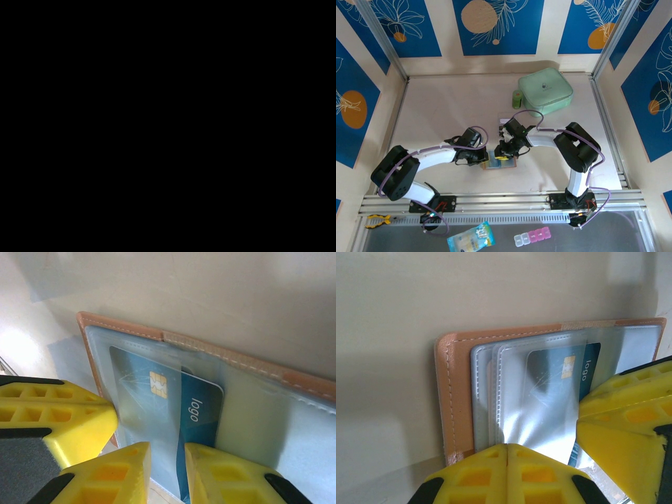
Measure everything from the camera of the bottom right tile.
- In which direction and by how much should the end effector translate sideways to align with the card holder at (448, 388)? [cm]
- Left by 2.2 cm
